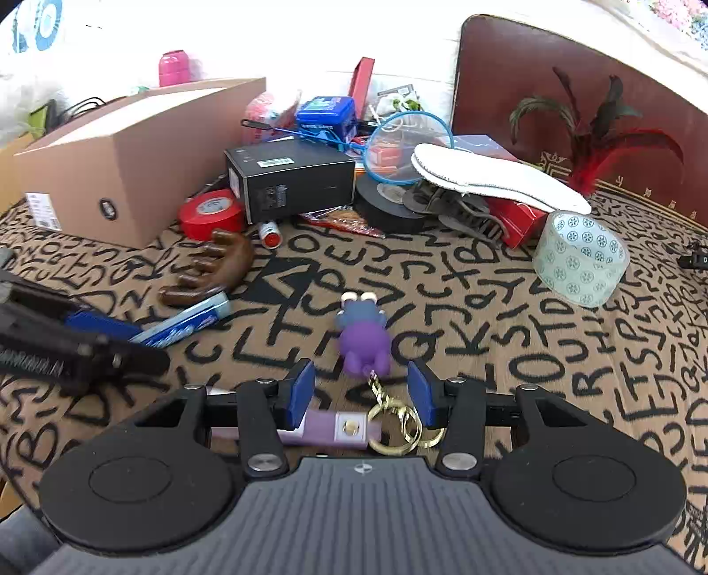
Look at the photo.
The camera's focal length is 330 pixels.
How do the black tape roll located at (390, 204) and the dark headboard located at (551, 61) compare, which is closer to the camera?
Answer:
the black tape roll
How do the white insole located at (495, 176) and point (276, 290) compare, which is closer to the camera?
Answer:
point (276, 290)
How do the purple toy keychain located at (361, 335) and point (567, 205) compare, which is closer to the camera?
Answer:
the purple toy keychain located at (361, 335)
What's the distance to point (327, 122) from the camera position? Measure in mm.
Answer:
322 millimeters
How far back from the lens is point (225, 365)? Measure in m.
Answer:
0.182 meters
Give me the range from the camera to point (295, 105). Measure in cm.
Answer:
36.2 centimeters
